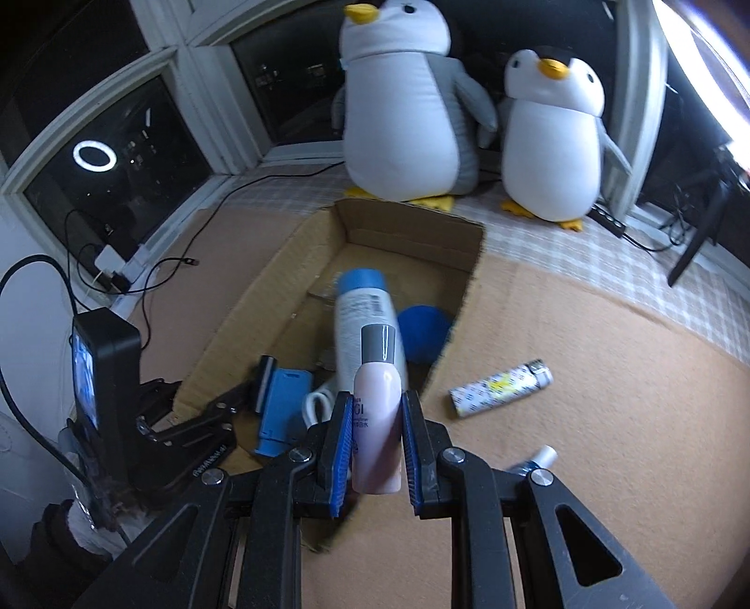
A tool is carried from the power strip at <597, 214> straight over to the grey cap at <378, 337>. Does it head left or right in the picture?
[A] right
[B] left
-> [B]
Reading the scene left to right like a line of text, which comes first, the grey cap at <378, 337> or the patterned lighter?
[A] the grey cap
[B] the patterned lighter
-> [A]
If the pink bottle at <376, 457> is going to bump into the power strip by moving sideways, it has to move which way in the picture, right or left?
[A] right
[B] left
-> [A]
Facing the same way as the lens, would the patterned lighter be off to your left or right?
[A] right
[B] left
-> [A]
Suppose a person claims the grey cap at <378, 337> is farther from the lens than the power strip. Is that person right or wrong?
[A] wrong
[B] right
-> [A]
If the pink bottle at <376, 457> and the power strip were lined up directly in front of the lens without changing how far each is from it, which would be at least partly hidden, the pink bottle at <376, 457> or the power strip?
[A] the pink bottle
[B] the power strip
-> [B]
